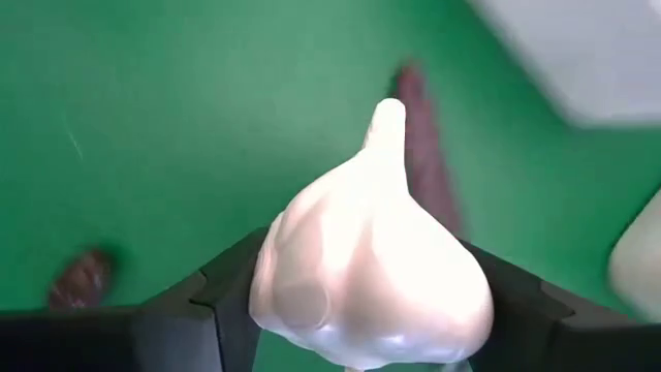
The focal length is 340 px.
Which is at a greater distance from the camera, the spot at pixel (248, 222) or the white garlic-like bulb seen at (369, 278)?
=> spot at pixel (248, 222)
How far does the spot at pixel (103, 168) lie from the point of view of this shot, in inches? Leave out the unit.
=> 6.8
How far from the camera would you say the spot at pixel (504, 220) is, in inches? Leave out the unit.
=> 7.7
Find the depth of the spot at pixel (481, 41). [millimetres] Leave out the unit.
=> 189
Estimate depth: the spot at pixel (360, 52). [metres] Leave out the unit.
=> 0.183
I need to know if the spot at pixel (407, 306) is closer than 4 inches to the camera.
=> Yes
